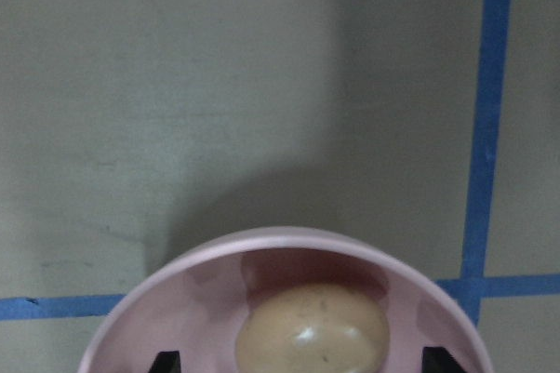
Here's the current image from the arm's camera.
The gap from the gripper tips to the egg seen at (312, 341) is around 0.4 in.
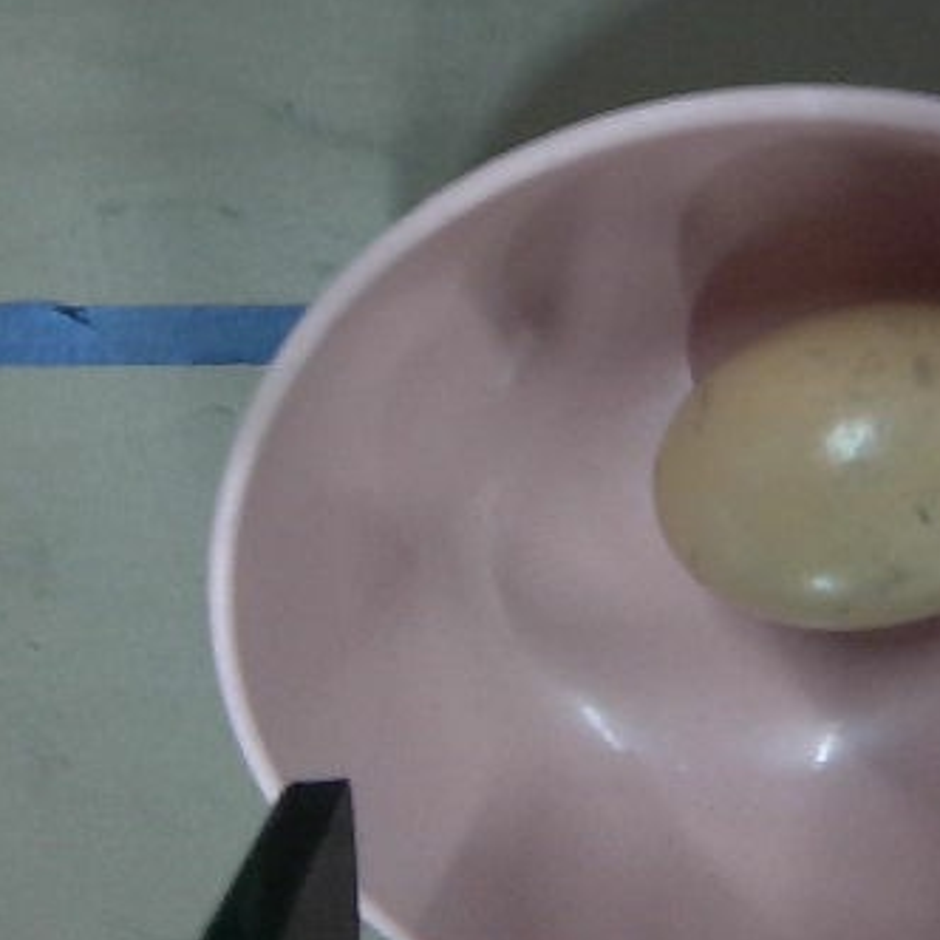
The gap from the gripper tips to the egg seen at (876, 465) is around 1.8 in.
